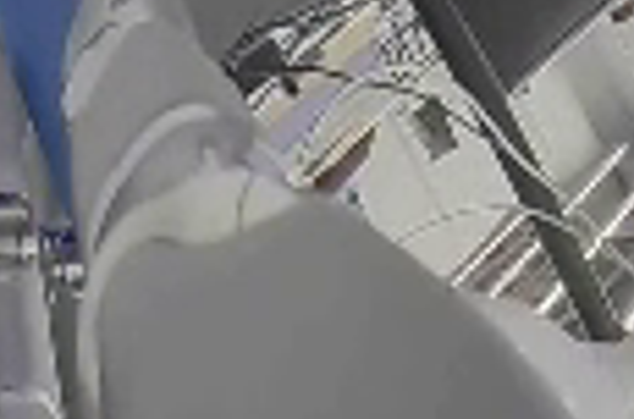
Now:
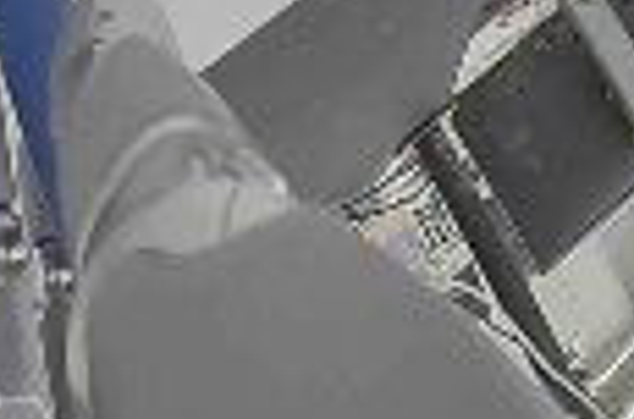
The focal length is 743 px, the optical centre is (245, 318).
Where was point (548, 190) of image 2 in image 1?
[513, 9]
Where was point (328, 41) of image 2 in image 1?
out of view
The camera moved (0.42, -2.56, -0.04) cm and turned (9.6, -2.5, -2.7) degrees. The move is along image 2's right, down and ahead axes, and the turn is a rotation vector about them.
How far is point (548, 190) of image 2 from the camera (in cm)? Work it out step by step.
Same point in image 1: (513, 9)
Lens distortion: too large to triangulate
Estimated depth: about 124.8 cm
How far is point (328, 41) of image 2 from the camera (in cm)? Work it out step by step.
Same point in image 1: out of view, so can't triangulate
Estimated depth: about 29.5 cm
